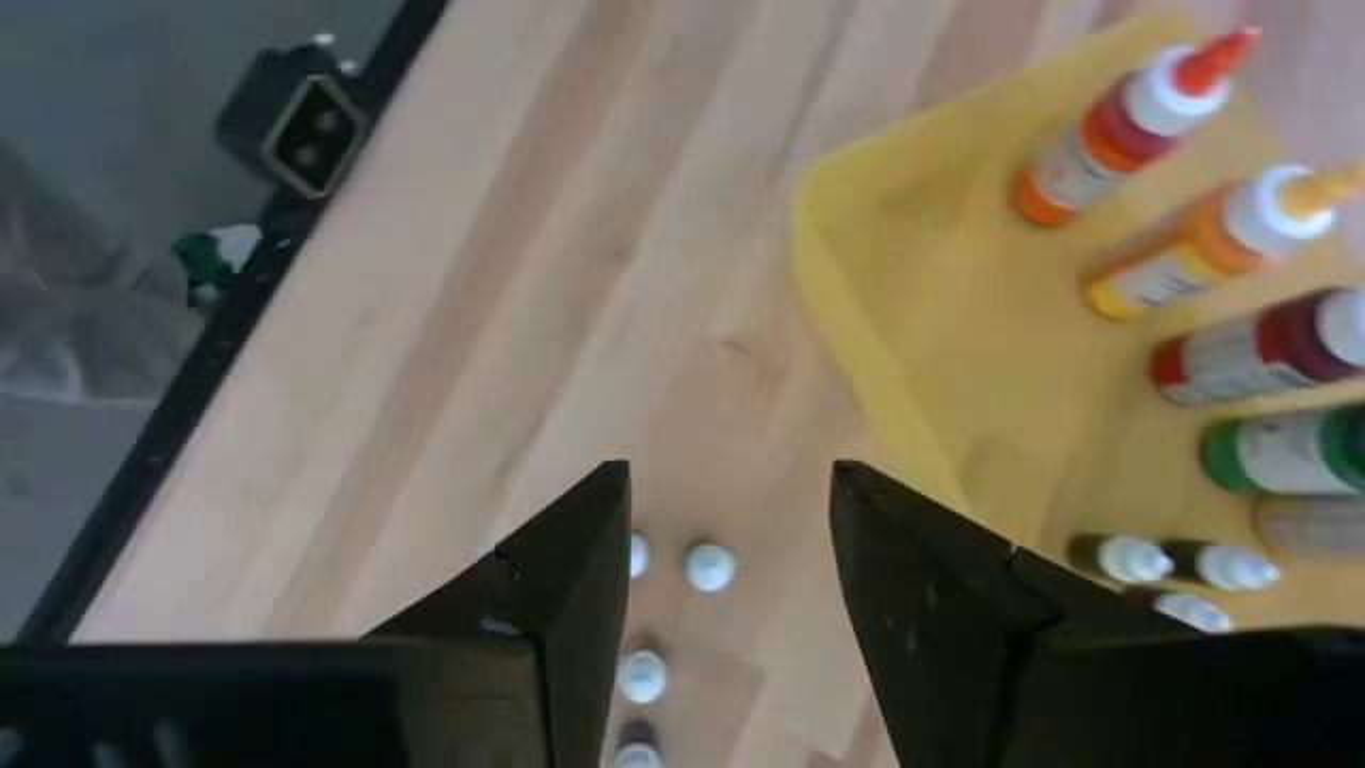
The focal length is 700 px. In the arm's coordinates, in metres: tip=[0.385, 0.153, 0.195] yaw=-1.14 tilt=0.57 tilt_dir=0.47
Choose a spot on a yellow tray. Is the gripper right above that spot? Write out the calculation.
Yellow tray: at (1026, 427)
Going straight down, the gripper lands at: (714, 519)
Offset right in the picture ≈ 0.145 m
Offset up in the picture ≈ 0.041 m
Picture right, in the arm's axes = (cos(yaw), sin(yaw)) = (cos(-1.14), sin(-1.14)) = (0.418, -0.909)
Picture up, in the arm's axes = (-sin(yaw), cos(yaw)) = (0.909, 0.418)
Move = offset right × picture right + offset up × picture up = 0.145 × (0.418, -0.909) + 0.041 × (0.909, 0.418) = (0.098, -0.115) m
New position = tip + move = (0.385, 0.153) + (0.098, -0.115) = (0.483, 0.038) m
Distance to move = √(0.098² + (-0.115)²) = 0.151 m
Lined up (within 0.02 m)? 0.151 ≥ 0.02, so no
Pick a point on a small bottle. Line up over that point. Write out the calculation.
Small bottle: at (1163, 97)
Going straight down, the gripper lands at: (714, 519)
Offset right in the picture ≈ 0.162 m
Offset up in the picture ≈ 0.148 m
Picture right, in the arm's axes = (cos(yaw), sin(yaw)) = (cos(-1.14), sin(-1.14)) = (0.418, -0.909)
Picture up, in the arm's axes = (-sin(yaw), cos(yaw)) = (0.909, 0.418)
Move = offset right × picture right + offset up × picture up = 0.162 × (0.418, -0.909) + 0.148 × (0.909, 0.418) = (0.202, -0.085) m
New position = tip + move = (0.385, 0.153) + (0.202, -0.085) = (0.587, 0.068) m
Distance to move = √(0.202² + (-0.085)²) = 0.219 m
Lined up to begin with (within 0.02 m)? 0.219 ≥ 0.02, so no
